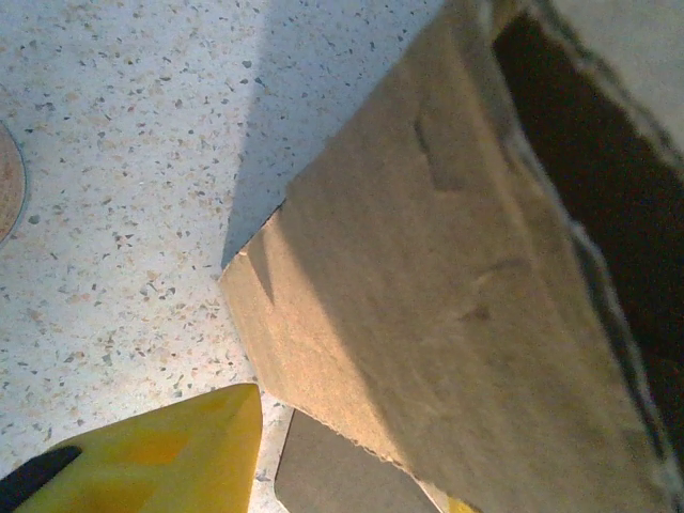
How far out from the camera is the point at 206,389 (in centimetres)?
16.5

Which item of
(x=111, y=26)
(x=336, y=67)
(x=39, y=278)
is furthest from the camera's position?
(x=336, y=67)

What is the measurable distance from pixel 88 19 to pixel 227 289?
123 millimetres

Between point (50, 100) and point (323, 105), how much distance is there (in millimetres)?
114

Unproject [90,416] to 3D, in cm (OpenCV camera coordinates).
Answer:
(-9.0, 5.7, 14.7)

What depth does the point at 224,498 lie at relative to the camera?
0.070m

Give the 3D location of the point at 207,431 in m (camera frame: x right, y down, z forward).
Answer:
(-0.023, 0.030, 0.070)

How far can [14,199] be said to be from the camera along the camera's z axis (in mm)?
138

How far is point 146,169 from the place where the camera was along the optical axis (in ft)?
0.550

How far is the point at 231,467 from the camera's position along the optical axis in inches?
2.87

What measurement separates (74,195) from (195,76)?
71 millimetres

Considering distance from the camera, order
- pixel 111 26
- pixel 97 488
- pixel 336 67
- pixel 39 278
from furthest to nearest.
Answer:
pixel 336 67 > pixel 111 26 > pixel 39 278 > pixel 97 488

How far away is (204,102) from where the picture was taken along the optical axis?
0.181 metres

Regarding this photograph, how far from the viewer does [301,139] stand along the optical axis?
198 mm

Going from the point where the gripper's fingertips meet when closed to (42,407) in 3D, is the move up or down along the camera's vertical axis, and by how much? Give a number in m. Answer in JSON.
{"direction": "down", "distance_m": 0.018}

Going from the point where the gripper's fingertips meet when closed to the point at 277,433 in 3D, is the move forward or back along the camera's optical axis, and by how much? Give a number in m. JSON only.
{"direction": "forward", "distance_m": 0.080}

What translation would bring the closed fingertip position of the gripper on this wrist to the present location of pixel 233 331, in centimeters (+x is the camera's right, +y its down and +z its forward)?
(-4.6, -0.3, 7.9)

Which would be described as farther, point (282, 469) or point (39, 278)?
point (282, 469)

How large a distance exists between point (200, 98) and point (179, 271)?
0.251ft

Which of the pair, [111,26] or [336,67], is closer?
[111,26]

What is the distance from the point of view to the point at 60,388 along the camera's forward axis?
145 millimetres

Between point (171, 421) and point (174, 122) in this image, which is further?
point (174, 122)

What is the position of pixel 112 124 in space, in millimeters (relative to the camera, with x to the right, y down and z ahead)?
(-92, -52, 165)

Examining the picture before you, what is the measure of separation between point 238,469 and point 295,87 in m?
0.173

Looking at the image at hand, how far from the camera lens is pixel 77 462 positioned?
0.199 ft

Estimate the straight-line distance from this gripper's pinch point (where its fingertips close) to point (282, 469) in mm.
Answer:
98
